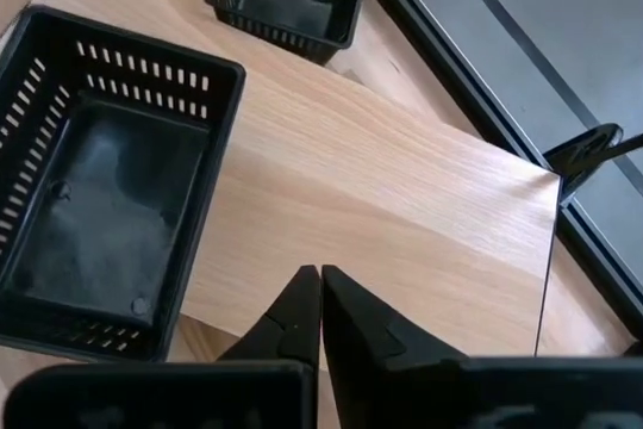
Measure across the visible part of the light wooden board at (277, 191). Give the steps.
Real size ≈ 19.9 cm
Edge pixels: (212, 326), (335, 74)
Size in the image = √((335 − 212)² + (326 − 74)²) = 280 px
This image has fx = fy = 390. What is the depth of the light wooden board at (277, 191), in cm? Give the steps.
Distance = focal length × real size ÷ size in the image = 390 × 19.9 ÷ 280 = 27.7 cm
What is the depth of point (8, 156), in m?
0.203
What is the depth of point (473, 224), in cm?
28.4
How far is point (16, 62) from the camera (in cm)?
19.3
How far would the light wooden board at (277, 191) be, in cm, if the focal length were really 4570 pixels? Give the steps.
Distance = focal length × real size ÷ size in the image = 4570 × 19.9 ÷ 280 = 324.8 cm
